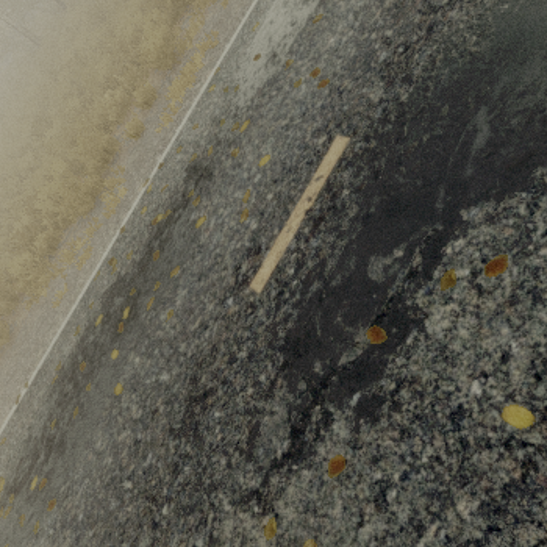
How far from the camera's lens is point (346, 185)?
3.95 m

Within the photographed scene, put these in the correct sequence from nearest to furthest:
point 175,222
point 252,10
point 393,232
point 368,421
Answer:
point 368,421 < point 393,232 < point 175,222 < point 252,10

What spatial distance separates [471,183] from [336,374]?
149 cm

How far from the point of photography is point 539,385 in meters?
2.45

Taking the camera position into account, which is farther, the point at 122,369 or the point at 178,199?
the point at 178,199

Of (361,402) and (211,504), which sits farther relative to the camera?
(211,504)

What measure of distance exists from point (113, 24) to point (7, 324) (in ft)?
28.2

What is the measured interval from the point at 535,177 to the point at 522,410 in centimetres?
133

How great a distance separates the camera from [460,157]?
10.8ft

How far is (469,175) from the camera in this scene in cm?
318

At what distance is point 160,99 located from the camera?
872 cm

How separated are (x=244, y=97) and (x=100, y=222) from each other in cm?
363

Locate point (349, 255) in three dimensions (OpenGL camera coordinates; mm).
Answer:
(550, 137, -3621)

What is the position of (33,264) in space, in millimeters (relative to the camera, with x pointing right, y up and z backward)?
(-4346, 174, -9089)

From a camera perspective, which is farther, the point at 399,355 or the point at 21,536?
the point at 21,536

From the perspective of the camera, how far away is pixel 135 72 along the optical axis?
10.0 meters

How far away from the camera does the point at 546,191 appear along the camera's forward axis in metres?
2.80

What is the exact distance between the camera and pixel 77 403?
5.64m

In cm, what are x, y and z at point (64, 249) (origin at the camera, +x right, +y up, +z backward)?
(-347, 42, -833)

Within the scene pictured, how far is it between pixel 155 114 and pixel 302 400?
668 cm

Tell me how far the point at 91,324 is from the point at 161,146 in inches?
118

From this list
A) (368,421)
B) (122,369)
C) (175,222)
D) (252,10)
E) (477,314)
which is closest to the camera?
(477,314)

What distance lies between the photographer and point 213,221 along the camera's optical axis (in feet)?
17.0
